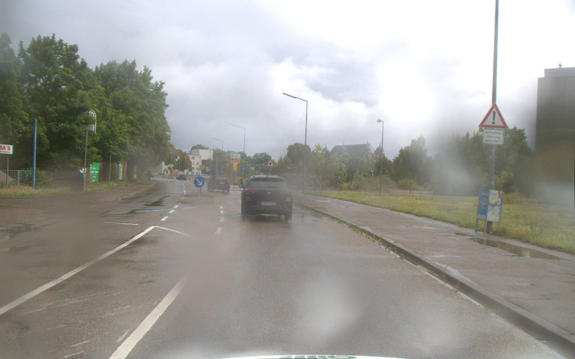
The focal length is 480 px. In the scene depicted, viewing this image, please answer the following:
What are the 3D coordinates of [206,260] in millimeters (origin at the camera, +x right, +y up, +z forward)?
(-1637, -1520, 9236)

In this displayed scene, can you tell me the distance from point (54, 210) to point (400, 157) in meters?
40.7

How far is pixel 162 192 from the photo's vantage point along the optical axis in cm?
2538

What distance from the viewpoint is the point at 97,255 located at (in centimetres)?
941

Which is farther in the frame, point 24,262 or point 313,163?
point 313,163

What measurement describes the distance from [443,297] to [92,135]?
31230mm

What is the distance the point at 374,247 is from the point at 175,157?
54.8 ft

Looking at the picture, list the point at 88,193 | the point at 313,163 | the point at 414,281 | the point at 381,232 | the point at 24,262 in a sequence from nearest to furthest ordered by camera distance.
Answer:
the point at 414,281, the point at 24,262, the point at 381,232, the point at 88,193, the point at 313,163

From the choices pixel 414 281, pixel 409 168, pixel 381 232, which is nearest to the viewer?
pixel 414 281

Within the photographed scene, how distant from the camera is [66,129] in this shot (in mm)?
29936

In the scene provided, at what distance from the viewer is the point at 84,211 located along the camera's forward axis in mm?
19521

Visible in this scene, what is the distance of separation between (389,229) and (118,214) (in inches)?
416

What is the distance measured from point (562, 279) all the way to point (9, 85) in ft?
89.0

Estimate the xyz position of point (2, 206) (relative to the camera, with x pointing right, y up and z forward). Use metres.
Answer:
(-12.42, -1.24, 20.70)

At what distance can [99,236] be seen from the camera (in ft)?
41.2

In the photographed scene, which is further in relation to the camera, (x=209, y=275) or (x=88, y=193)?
(x=88, y=193)

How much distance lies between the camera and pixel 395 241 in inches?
451

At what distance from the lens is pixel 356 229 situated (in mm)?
14745

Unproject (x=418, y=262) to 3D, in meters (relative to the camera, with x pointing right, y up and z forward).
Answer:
(2.39, -1.55, 9.14)

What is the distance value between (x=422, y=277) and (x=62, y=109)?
93.8ft

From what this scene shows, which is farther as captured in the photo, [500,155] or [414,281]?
[500,155]

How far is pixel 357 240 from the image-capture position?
1232 centimetres

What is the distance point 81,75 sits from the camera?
32756 millimetres
